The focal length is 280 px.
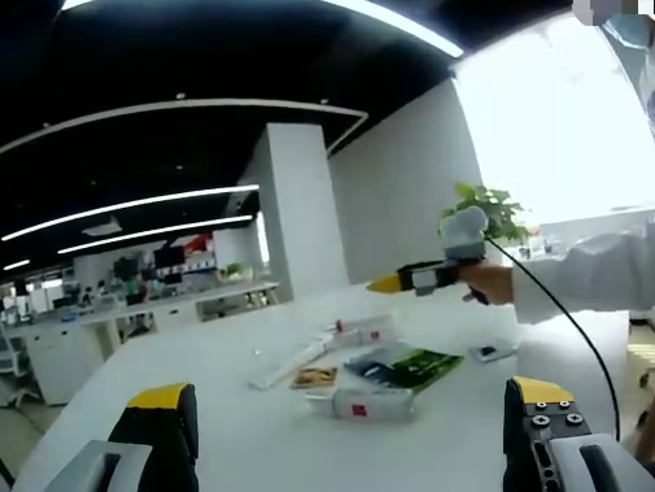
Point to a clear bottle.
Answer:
(363, 405)

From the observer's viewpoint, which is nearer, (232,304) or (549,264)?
(549,264)

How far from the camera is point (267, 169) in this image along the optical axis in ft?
9.848

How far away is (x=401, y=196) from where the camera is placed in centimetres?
274.1

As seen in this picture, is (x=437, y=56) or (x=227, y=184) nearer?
(x=437, y=56)

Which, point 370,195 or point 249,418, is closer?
point 249,418

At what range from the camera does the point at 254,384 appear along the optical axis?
1.174 feet

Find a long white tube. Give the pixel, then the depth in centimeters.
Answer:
(292, 365), 40.7 centimeters

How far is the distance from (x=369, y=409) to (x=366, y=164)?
3.092m

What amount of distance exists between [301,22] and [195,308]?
252.0 centimetres

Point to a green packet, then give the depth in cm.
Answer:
(409, 366), 34.7 cm

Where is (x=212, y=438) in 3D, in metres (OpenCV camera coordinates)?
(-0.130, 0.207, 0.227)

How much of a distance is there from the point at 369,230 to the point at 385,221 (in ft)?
0.982

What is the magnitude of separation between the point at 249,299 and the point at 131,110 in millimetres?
2769

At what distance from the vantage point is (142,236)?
428.0cm

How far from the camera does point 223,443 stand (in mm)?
220

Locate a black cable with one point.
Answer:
(570, 317)

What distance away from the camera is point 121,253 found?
402.8 cm

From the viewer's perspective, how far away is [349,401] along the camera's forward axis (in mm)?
256

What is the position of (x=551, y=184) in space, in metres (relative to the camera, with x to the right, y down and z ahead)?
(1.684, -0.486, 1.530)

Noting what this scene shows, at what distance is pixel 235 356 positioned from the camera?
1.622 feet

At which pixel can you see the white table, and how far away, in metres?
(306, 478), 0.167 metres
